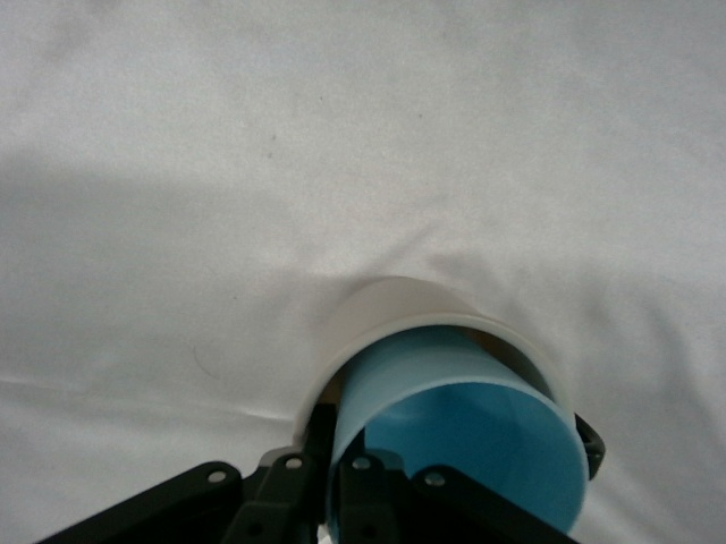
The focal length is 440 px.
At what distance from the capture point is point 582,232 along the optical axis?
0.221m

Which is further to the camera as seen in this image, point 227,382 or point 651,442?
point 651,442

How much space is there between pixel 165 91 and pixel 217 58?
0.028 meters

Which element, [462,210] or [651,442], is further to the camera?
[651,442]

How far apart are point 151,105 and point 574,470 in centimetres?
22.3

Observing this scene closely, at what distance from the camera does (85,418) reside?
0.221 metres

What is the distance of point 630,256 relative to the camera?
225 millimetres

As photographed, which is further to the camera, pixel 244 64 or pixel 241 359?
pixel 241 359

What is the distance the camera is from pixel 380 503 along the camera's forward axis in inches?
3.71

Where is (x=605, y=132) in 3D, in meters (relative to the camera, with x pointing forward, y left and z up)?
(0.213, -0.117, 0.071)

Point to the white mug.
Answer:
[391,312]

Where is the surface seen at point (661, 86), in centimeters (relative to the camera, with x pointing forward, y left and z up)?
(21.1, -14.3, 9.2)

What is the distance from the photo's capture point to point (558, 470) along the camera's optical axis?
0.145 meters

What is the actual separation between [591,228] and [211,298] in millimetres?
193

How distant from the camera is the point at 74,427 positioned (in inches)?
8.72

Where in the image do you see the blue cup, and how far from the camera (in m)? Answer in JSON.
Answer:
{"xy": [459, 438], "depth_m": 0.193}

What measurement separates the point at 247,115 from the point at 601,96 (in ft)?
0.554

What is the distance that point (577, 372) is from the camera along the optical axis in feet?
0.769

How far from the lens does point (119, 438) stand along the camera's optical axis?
8.82 inches
